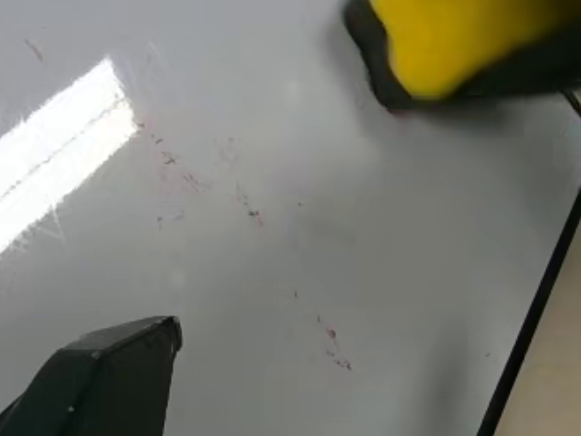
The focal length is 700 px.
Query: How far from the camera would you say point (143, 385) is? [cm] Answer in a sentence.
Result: It's 8.9 cm away.
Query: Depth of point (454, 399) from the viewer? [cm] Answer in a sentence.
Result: The depth is 18.4 cm.
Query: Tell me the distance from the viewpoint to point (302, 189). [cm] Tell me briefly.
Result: 17.4 cm, roughly.
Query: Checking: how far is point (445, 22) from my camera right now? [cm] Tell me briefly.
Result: Depth: 17.5 cm.
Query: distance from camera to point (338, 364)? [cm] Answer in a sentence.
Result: Its depth is about 16.7 cm.
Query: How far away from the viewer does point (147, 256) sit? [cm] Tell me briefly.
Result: Close to 14.6 cm.
